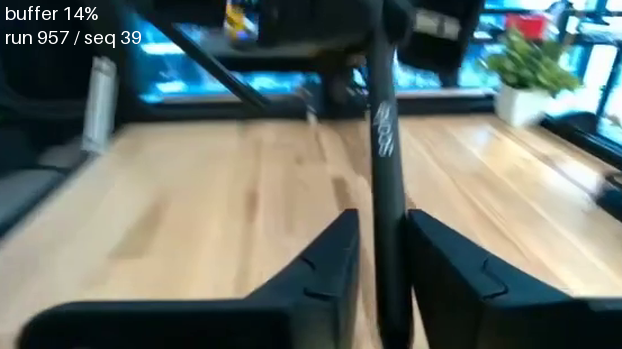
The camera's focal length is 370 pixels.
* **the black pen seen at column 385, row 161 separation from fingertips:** 2 centimeters
